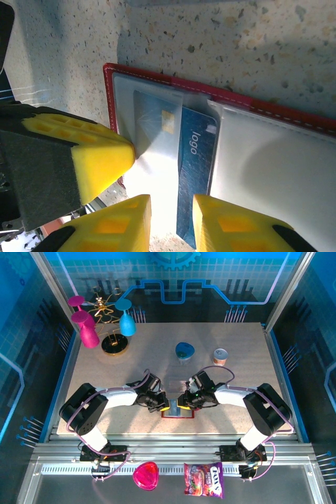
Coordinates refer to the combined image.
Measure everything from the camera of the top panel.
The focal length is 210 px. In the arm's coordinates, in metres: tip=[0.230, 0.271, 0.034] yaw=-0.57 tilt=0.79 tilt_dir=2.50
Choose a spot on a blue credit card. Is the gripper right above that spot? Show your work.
Blue credit card: at (194, 173)
Where the gripper would land: (194, 187)
Error right in the picture ≈ 0.000 m
Error up in the picture ≈ 0.008 m
Picture right, in the arm's axes = (cos(yaw), sin(yaw)) = (cos(-0.57), sin(-0.57)) = (0.842, -0.540)
Picture up, in the arm's axes = (-sin(yaw), cos(yaw)) = (0.540, 0.842)
Move = error right · picture right + error up · picture up = 0.000 · (0.842, -0.540) + 0.008 · (0.540, 0.842) = (0.004, 0.007) m
New position = tip + move = (0.230, 0.271) + (0.004, 0.007) = (0.234, 0.278) m
Length of the move = √(0.004² + 0.007²) = 0.008 m
Lined up (within 0.02 m)? 0.008 < 0.02, so yes
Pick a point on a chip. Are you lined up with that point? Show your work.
Chip: at (168, 122)
Where the gripper would land: (194, 187)
Error right in the picture ≈ -0.016 m
Error up in the picture ≈ 0.032 m
Picture right, in the arm's axes = (cos(yaw), sin(yaw)) = (cos(-0.57), sin(-0.57)) = (0.842, -0.540)
Picture up, in the arm's axes = (-sin(yaw), cos(yaw)) = (0.540, 0.842)
Move = error right · picture right + error up · picture up = -0.016 · (0.842, -0.540) + 0.032 · (0.540, 0.842) = (0.004, 0.036) m
New position = tip + move = (0.230, 0.271) + (0.004, 0.036) = (0.234, 0.307) m
Length of the move = √(0.004² + 0.036²) = 0.036 m
Lined up (within 0.02 m)? 0.036 ≥ 0.02, so no
